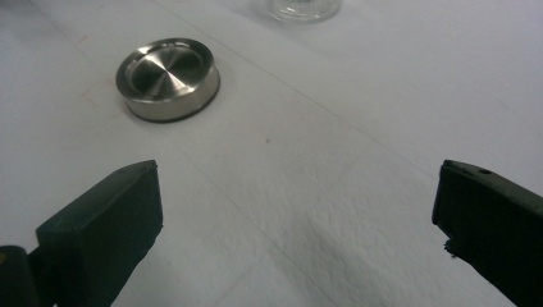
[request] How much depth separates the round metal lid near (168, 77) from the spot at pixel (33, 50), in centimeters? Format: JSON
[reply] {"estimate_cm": 5.3}
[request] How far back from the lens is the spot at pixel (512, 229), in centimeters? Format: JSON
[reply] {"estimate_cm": 6.5}
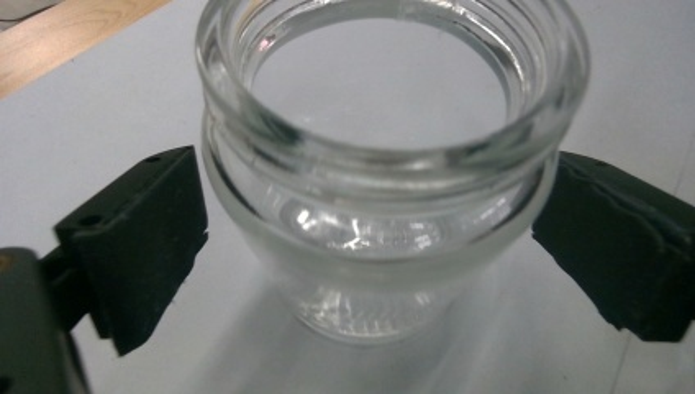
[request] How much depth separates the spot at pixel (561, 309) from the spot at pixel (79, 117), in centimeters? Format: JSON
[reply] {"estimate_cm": 4.8}
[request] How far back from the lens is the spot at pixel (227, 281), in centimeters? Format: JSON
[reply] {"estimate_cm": 13.8}
